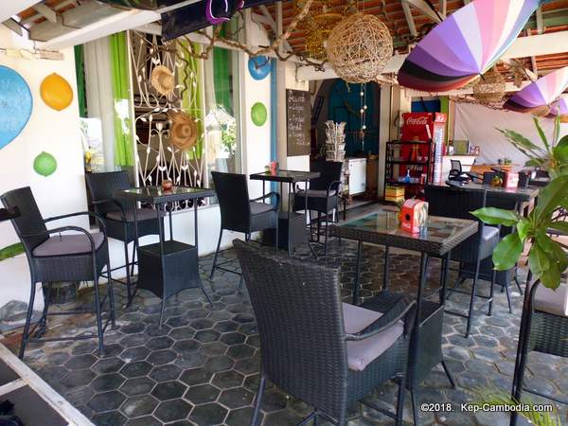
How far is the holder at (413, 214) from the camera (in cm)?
199.2
